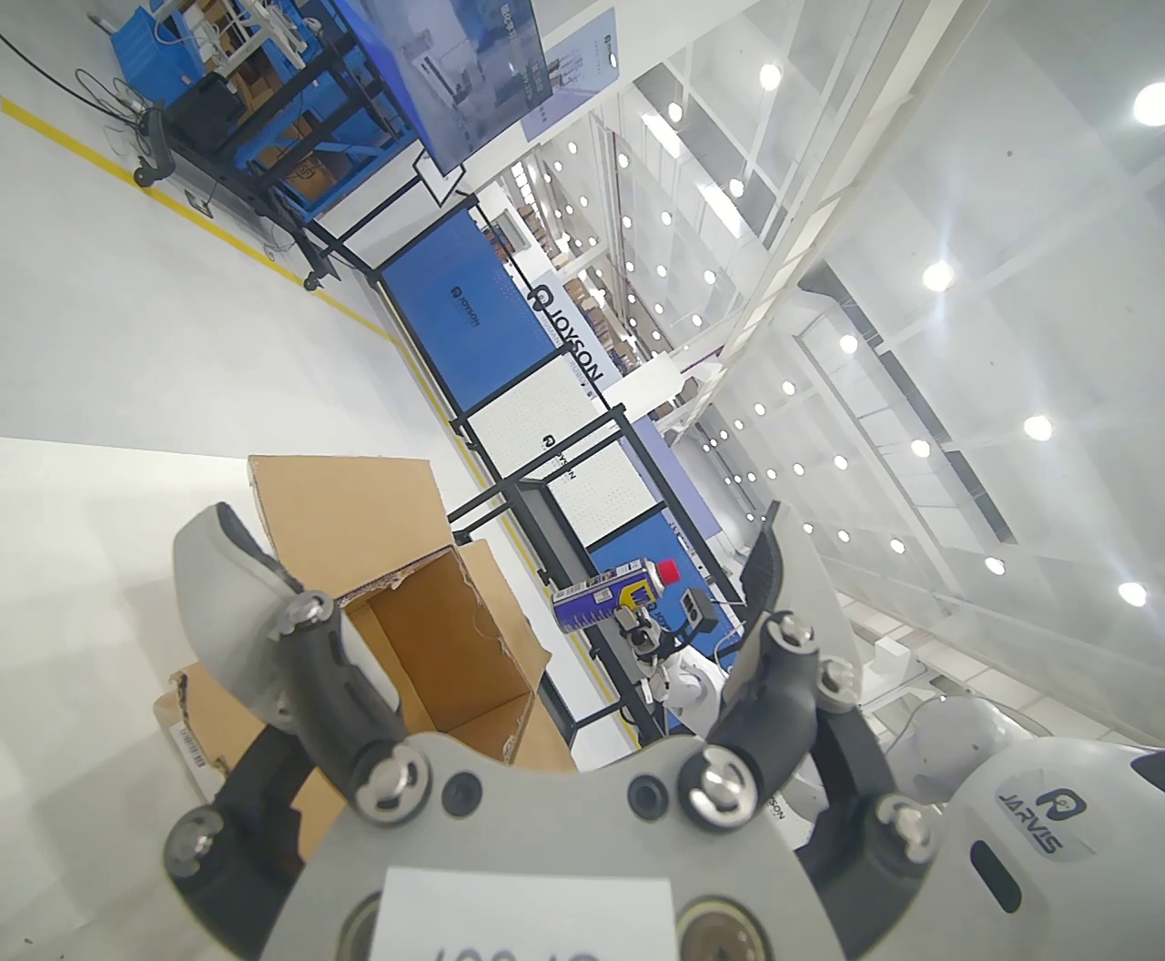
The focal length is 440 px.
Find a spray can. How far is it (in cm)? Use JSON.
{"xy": [633, 585], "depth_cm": 62.1}
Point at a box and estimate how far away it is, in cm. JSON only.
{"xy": [361, 529], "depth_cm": 39.6}
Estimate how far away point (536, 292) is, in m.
3.311
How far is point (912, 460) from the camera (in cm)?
494.2
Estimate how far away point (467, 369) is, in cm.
340.9
